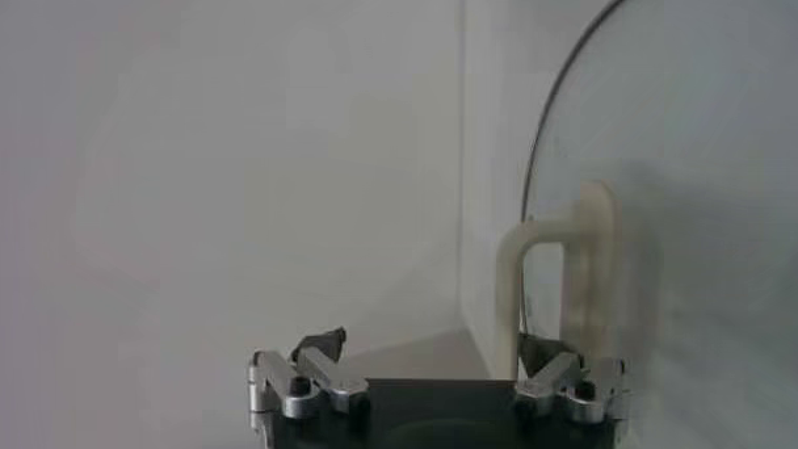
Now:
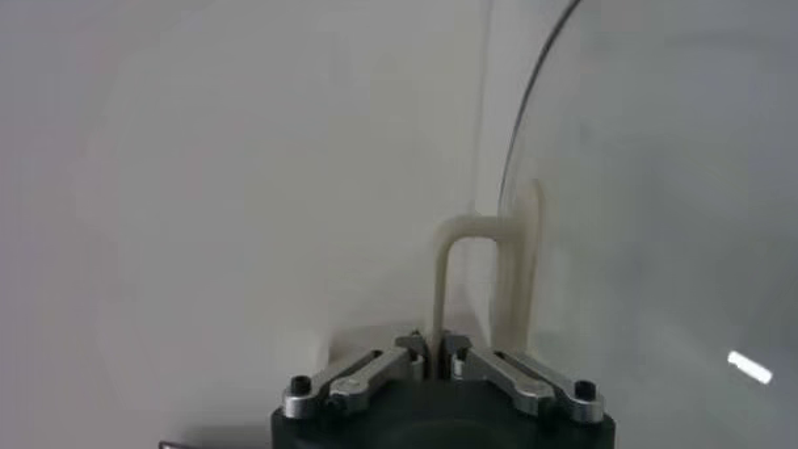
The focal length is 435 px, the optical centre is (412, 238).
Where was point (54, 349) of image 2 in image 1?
[36, 410]
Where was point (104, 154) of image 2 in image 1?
[72, 203]
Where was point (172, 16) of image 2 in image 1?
[130, 58]
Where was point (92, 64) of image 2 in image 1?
[52, 114]
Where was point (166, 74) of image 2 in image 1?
[128, 116]
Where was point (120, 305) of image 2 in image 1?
[102, 357]
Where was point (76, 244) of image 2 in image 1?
[51, 299]
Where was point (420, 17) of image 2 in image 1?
[383, 37]
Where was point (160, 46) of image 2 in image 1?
[121, 89]
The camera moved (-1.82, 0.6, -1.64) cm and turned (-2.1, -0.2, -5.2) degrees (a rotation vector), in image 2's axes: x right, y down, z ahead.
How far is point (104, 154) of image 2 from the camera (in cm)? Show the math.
Same point in image 1: (72, 203)
Lens distortion: small
Without the rotation = (72, 203) rotated by (2.1, 0.2, 5.2) degrees = (78, 156)
Parallax in x = 78 - 104 = -26 px
Pixels from centre = 78 - 412 = -334 px
Depth = (focal length × move right - pixels from centre × move ahead) / parallax = (435 × (-1.82) - (-334) × (-1.64)) / (-26) = (-791.7 - 547.76) / (-26) = -1339.46 / (-26) = 51.5 cm
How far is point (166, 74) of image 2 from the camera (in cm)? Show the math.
Same point in image 1: (128, 116)
Lens distortion: small
Without the rotation = (128, 116) rotated by (2.1, 0.2, 5.2) degrees = (140, 73)
Parallax in x = 140 - 166 = -26 px
Pixels from centre = 140 - 412 = -272 px
Depth = (focal length × move right - pixels from centre × move ahead) / parallax = (435 × (-1.82) - (-272) × (-1.64)) / (-26) = (-791.7 - 446.08) / (-26) = -1237.78 / (-26) = 47.6 cm
